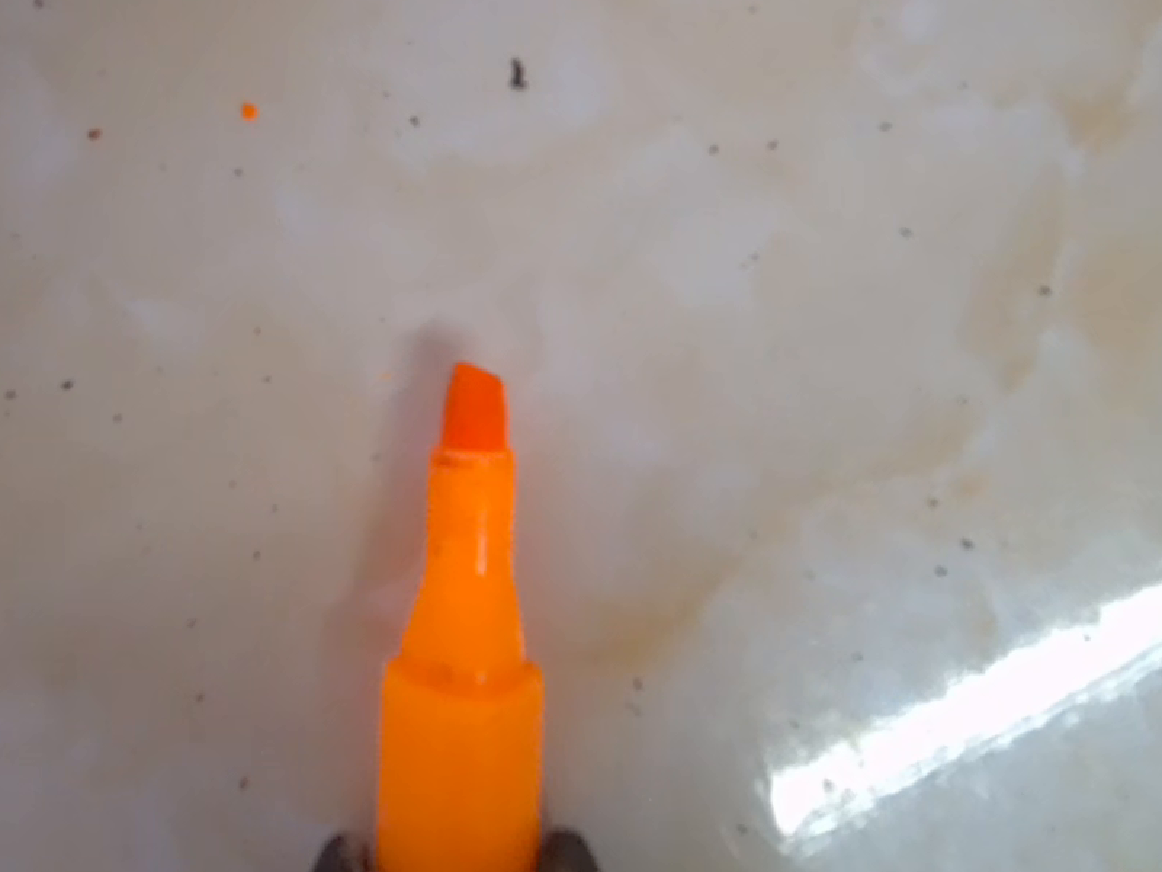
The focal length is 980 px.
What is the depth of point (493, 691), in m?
0.085
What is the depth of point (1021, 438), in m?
0.094
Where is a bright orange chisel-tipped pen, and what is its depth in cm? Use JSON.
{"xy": [459, 714], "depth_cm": 8.4}
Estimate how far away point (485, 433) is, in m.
0.091
